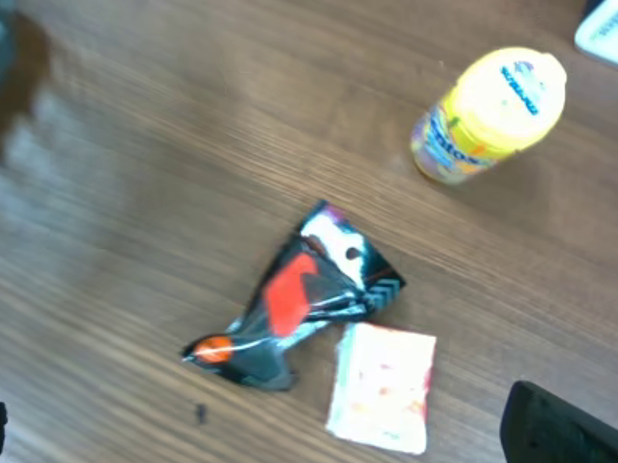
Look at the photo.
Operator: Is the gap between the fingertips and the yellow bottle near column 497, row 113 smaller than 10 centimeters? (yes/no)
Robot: No
